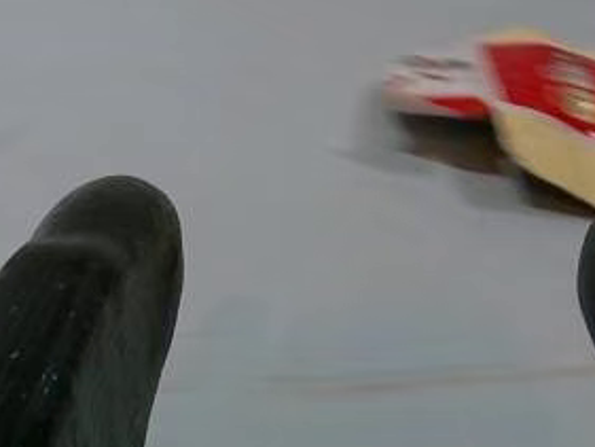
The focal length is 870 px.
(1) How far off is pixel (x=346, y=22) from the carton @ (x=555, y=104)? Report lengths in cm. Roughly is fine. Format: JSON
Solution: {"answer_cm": 13}
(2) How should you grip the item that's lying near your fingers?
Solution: Close on it gently, since it looks like light packaging that could be crushed.
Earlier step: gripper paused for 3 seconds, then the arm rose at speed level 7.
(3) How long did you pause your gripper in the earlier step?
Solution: 3 seconds
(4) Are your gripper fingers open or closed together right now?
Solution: Open, spread apart
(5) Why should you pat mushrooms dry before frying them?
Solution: Surface water makes them steam instead of browning.
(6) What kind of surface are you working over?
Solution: It's a plain, pale grey surface with a faint line or crease across it.
